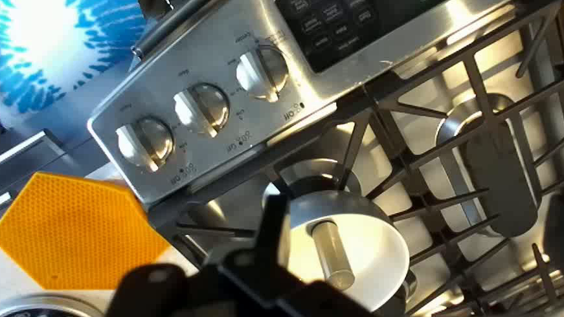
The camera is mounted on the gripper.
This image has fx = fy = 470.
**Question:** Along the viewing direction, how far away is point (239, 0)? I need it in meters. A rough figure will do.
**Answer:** Roughly 0.46 meters.

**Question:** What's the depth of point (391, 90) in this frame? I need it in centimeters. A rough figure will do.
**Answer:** Its depth is about 48 centimeters.

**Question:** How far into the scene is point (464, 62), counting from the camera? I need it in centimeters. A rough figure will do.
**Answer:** Approximately 47 centimeters.

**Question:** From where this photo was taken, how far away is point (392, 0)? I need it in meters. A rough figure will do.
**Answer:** Roughly 0.46 meters from the viewpoint.

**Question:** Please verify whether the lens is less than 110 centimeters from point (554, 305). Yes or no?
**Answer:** yes

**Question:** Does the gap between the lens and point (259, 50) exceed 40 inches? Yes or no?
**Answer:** no

